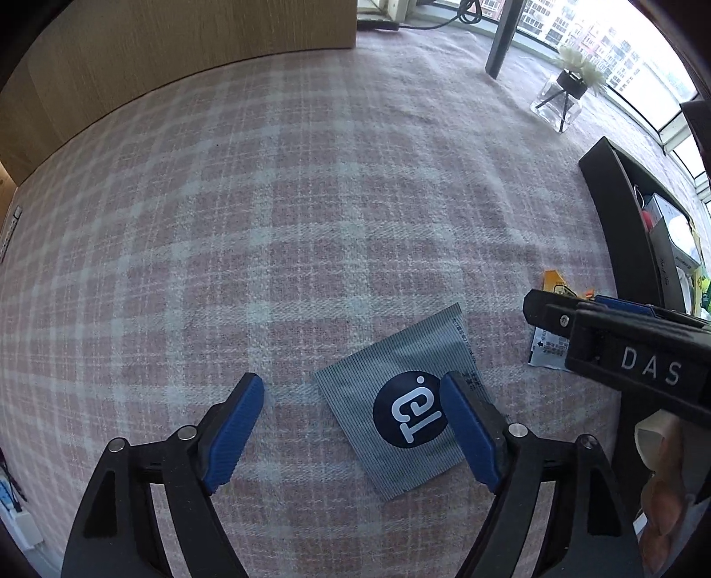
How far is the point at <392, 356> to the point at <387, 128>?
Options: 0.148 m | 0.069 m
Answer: 0.148 m
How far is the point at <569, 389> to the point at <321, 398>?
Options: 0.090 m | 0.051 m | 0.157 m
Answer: 0.157 m
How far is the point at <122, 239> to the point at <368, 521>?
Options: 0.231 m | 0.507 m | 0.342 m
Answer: 0.231 m
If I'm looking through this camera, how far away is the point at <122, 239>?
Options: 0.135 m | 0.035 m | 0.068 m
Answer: 0.135 m
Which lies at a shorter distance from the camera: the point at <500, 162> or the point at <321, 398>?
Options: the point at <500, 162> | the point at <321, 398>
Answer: the point at <321, 398>
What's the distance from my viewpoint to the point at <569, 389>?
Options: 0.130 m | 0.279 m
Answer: 0.130 m
